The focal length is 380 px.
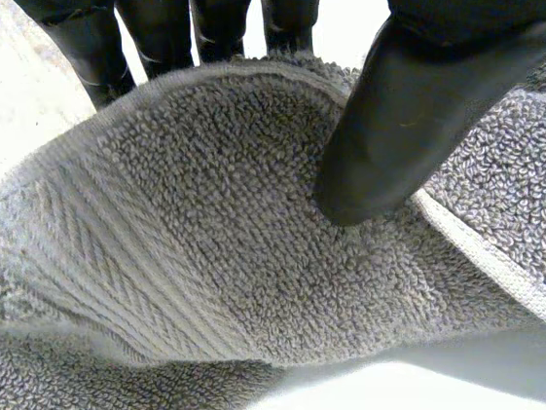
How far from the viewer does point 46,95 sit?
1.838ft

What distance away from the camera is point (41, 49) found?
0.547 m

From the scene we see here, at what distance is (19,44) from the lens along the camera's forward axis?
1.728 ft

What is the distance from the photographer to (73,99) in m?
0.589

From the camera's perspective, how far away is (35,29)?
21.19 inches

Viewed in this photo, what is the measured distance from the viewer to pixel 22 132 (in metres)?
0.546

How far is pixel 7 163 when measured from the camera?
1.764 ft

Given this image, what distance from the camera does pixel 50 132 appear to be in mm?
573
